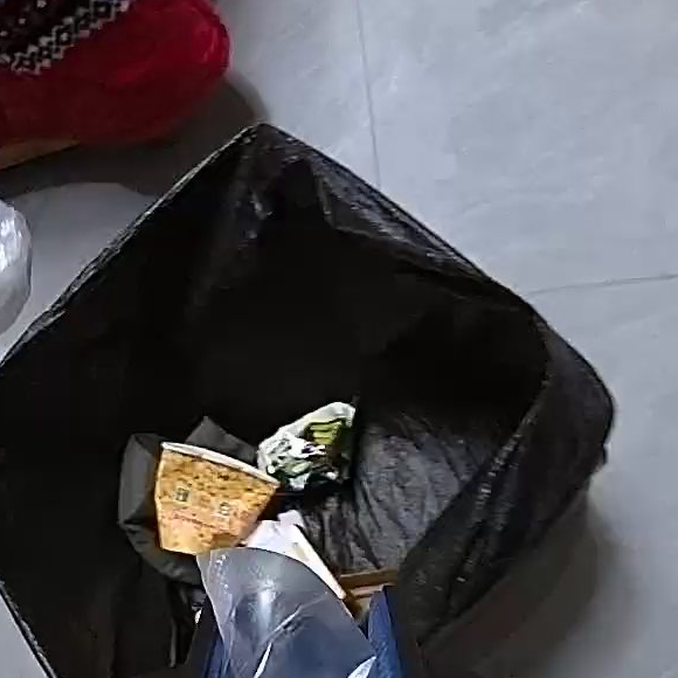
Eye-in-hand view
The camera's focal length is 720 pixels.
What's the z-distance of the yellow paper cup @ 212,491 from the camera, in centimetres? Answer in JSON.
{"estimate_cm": 55.8}
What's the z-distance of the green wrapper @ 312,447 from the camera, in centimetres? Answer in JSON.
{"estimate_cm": 56.9}
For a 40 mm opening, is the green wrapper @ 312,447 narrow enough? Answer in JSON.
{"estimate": false}
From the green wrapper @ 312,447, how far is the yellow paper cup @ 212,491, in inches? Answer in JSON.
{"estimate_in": 3.4}
